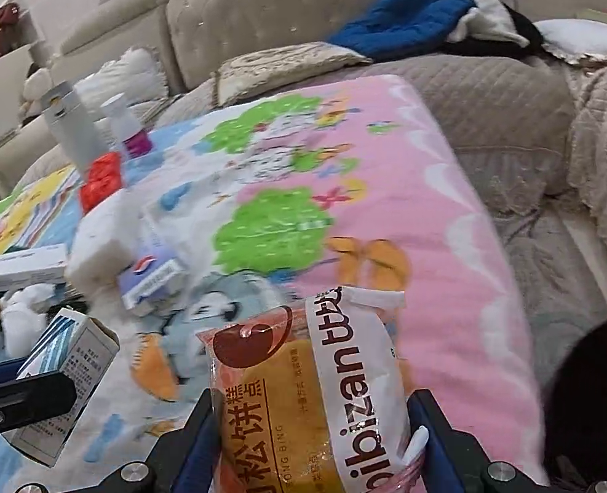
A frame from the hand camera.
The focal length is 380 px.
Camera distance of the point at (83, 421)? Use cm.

about 18.1 centimeters

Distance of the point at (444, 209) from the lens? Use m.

about 0.247 meters

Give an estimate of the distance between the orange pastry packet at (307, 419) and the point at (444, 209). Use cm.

about 19.8 centimeters

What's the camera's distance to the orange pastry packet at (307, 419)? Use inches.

about 3.5 inches

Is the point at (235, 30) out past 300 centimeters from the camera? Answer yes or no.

no

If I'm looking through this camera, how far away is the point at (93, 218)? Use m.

about 0.290 meters

